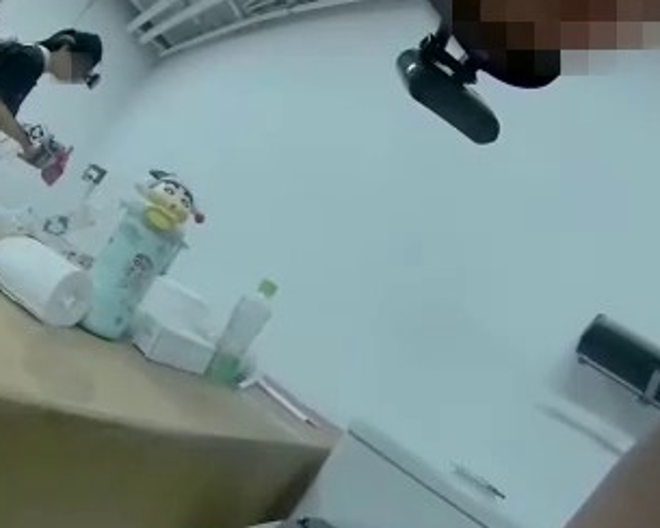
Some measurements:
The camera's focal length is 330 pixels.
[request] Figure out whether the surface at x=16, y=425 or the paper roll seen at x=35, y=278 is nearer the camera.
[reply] Should be the surface at x=16, y=425.
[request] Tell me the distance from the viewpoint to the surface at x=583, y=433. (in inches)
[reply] Somewhere near 19 inches.
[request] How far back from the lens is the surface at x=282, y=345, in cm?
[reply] Depth: 83 centimetres.
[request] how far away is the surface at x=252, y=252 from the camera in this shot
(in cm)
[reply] It's 106 centimetres away.
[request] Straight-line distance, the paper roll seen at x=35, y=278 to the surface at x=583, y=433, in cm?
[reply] My estimate is 86 centimetres.
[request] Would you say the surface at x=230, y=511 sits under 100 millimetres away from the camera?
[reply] no
